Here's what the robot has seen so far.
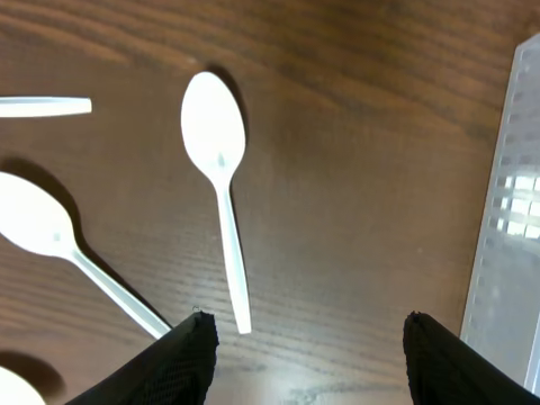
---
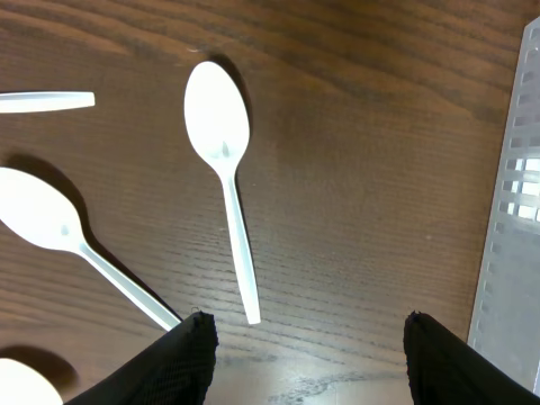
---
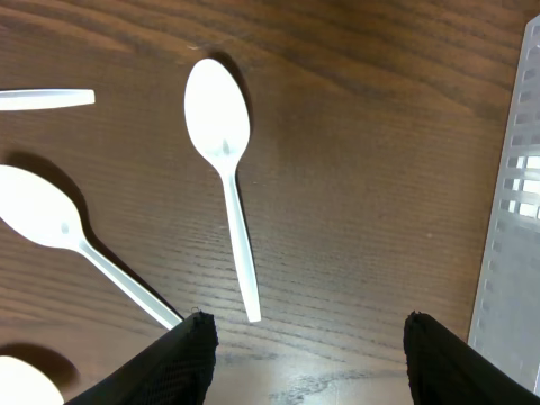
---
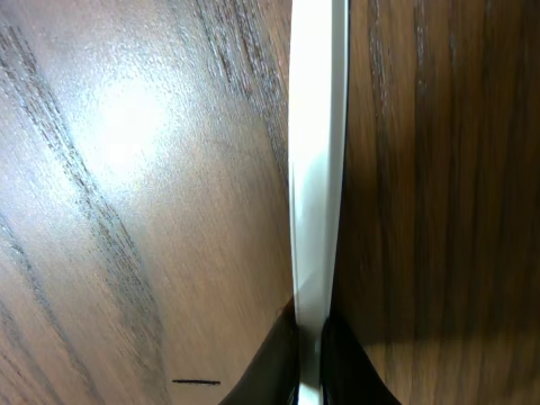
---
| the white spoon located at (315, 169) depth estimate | 7.3cm |
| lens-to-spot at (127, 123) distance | 7.4cm |
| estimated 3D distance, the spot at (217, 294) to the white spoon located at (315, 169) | 4.1cm |
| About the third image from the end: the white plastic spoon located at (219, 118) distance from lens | 22.8cm |
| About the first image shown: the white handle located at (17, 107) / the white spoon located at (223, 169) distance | 13.1cm |
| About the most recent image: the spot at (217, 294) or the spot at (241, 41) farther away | The spot at (217, 294) |
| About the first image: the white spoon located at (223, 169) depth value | 23.6cm |
